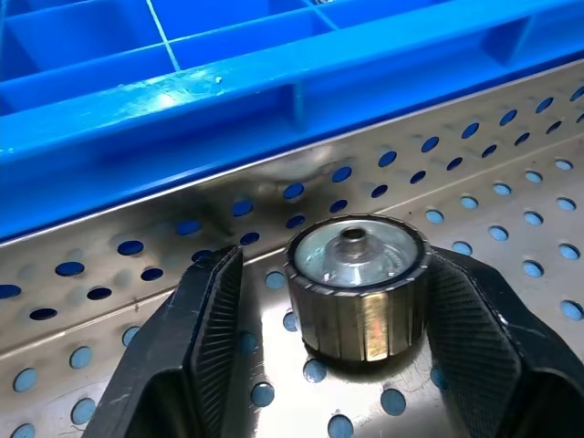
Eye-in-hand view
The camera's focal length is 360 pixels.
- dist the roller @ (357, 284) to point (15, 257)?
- About 74 mm, straight-line.
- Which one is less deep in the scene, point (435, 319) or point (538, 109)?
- The nearer one is point (435, 319).
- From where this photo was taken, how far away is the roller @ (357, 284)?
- 80 mm.
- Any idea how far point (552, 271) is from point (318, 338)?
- The distance is about 80 mm.
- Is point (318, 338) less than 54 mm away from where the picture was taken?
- no
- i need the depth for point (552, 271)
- Roughly 112 mm.
